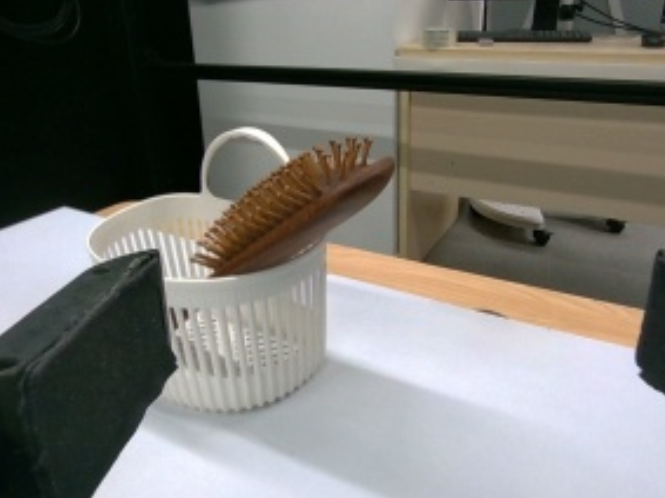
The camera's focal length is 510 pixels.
From where this photo was taken, how far away is the spot at pixel (132,391), in m?
Answer: 0.08
I need to know: is the spot at pixel (395,120) over 0.8m from the camera? True or false?
Answer: True
What's the range from the camera to the spot at pixel (659,137), in m?
Answer: 1.17
Report the depth value at the spot at pixel (346,116). [m]
Answer: 1.54
For my depth test, please say which of the spot at pixel (344,111) and the spot at pixel (621,236) is the farther object.
Answer: spot at pixel (621,236)
The spot at pixel (344,311) — depth, in m?
Answer: 0.43
